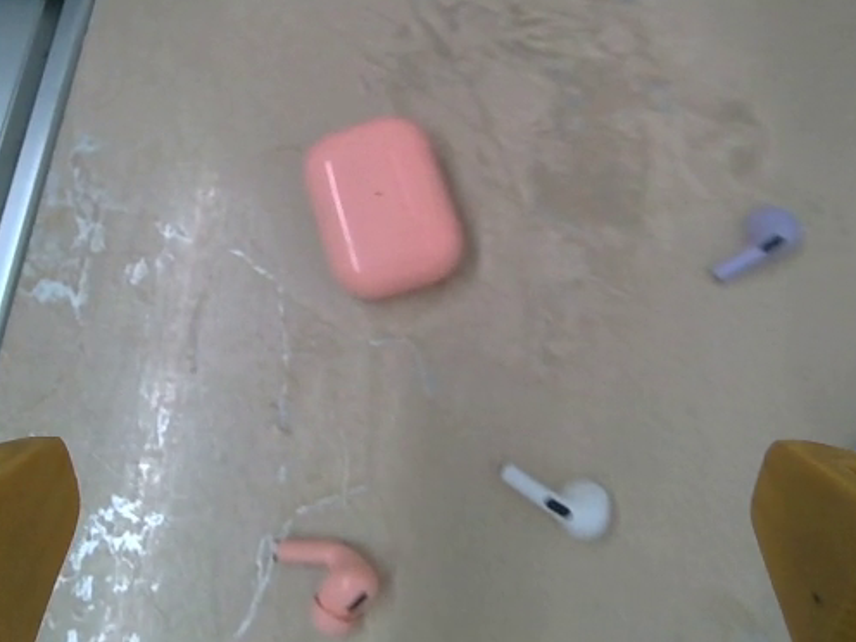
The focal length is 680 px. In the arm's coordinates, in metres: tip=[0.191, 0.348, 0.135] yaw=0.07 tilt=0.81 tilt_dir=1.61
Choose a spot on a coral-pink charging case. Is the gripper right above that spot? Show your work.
Coral-pink charging case: pixel (383, 207)
Spot straight below the gripper: (401, 469)
Offset right in the picture ~ -0.006 m
Offset up in the picture ~ 0.080 m
Picture right, in the arm's axes = (cos(yaw), sin(yaw)) = (cos(0.07), sin(0.07)) = (0.998, 0.070)
Picture up, in the arm's axes = (-sin(yaw), cos(yaw)) = (-0.070, 0.998)
Move = offset right * picture right + offset up * picture up = -0.006 * (0.998, 0.070) + 0.080 * (-0.070, 0.998) = (-0.012, 0.079) m
Goal = tip + move = (0.191, 0.348) + (-0.012, 0.079) = (0.179, 0.427) m
Distance to move = sqrt((-0.012)**2 + 0.079**2) = 0.080 m
Lined up (within 0.02 m)? 0.080 >= 0.02, so no
